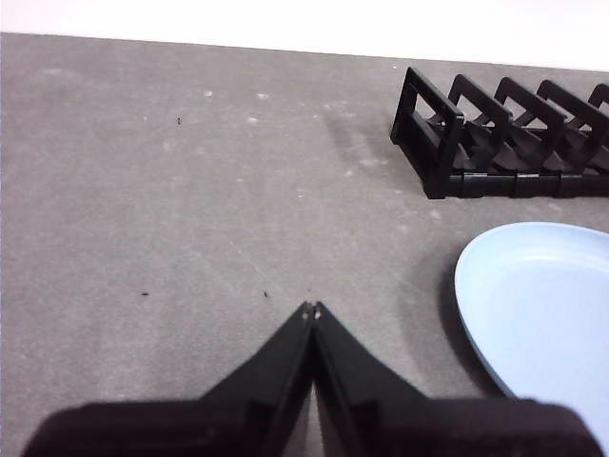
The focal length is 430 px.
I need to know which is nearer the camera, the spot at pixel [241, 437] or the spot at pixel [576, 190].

The spot at pixel [241, 437]

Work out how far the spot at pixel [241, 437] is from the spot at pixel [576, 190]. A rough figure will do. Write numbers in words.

Forty-five centimetres

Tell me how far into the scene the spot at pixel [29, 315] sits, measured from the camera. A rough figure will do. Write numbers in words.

Twenty-four centimetres

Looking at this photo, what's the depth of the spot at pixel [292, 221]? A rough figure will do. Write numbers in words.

Thirty-four centimetres

